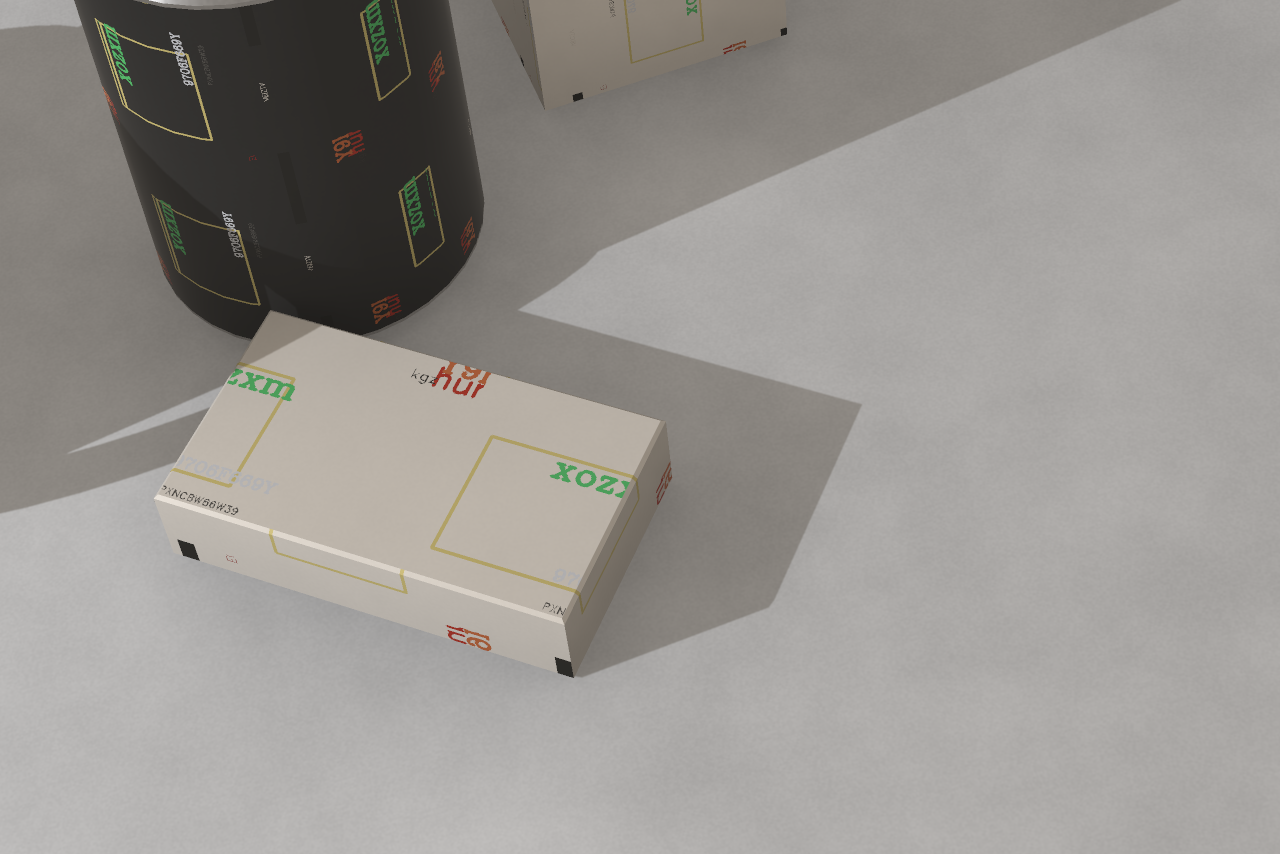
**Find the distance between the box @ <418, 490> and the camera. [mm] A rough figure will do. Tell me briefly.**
Estimated at 549 mm.

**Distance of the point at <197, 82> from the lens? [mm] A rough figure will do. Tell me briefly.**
Maybe 532 mm.

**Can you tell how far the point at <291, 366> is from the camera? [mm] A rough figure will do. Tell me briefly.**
Depth: 570 mm.

